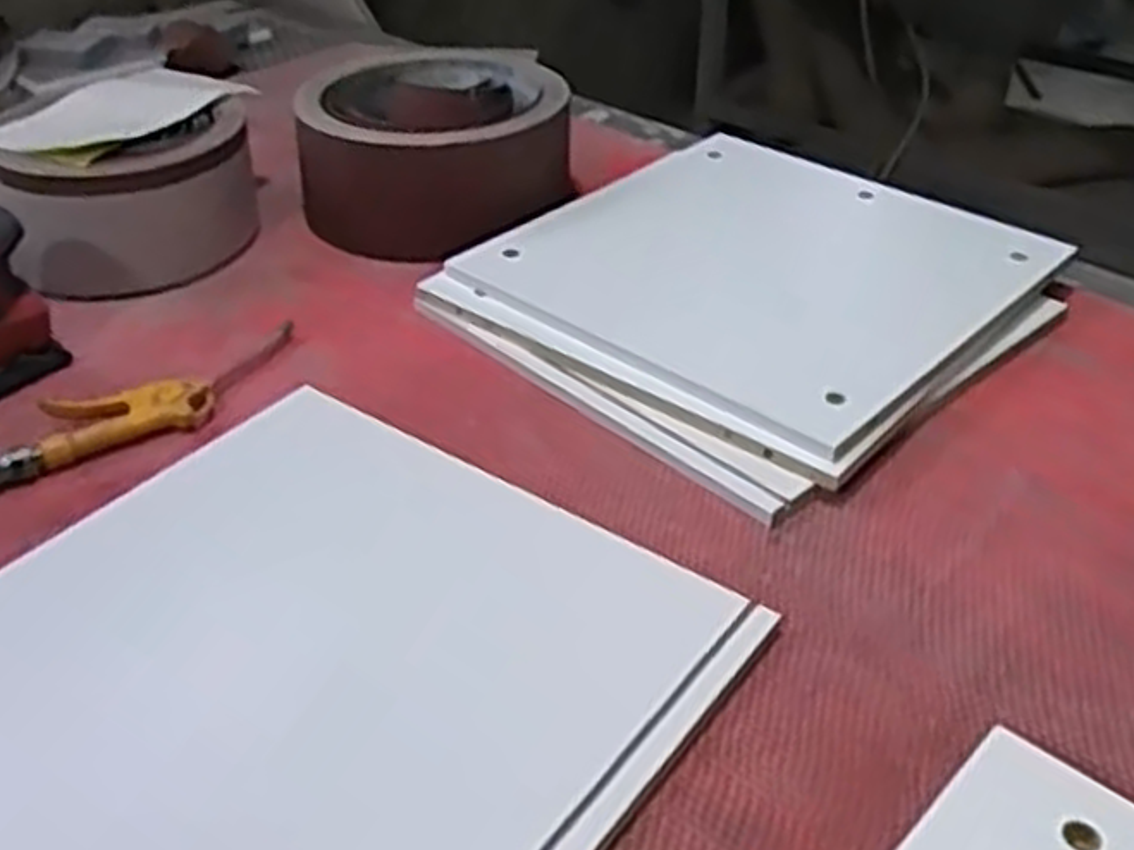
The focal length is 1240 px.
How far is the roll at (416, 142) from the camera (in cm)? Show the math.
Endpoints: (296, 151), (570, 151)
Physical size ≈ 27.5 cm
Apparent size = 570 - 296 = 274 px
Distance from the camera = focal length · physical size / apparent size = 1240 · 27.5 / 274 = 124.5 cm
